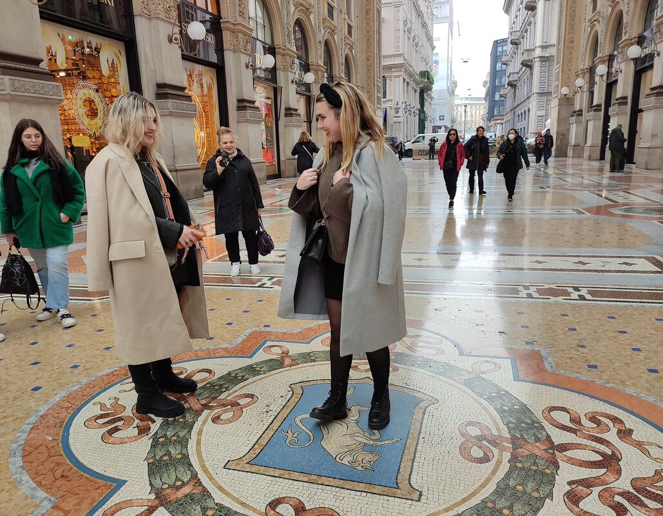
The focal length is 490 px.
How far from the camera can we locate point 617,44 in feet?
69.6

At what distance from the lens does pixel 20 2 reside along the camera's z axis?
7363 millimetres

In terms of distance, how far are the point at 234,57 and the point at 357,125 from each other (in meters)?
13.2

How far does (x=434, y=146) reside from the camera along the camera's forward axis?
32.4m

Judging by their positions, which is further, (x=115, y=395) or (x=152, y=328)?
(x=115, y=395)

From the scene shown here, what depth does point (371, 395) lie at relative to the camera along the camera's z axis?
2.71 meters

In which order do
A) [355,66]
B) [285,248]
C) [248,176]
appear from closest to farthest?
[248,176] < [285,248] < [355,66]

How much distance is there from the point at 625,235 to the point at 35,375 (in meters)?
7.03

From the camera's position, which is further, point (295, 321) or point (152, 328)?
point (295, 321)

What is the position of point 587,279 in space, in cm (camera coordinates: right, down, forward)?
(251, 21, 477)

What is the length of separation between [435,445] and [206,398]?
4.24 ft

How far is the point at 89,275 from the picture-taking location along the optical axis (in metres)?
2.24

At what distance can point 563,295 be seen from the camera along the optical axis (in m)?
4.34

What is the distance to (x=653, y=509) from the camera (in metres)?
1.81

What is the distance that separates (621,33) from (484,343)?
23.3 metres

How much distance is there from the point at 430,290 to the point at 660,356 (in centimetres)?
196

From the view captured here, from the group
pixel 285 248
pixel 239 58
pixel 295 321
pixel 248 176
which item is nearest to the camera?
pixel 295 321

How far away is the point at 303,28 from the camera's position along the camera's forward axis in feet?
66.2

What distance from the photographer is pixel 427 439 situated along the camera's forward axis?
2.29 meters

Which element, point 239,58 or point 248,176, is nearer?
point 248,176

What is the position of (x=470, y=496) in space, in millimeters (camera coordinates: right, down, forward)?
(544, 934, 1901)

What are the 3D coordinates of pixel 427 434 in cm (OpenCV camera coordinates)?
(46, 84, 233)

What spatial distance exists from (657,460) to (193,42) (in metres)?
13.1
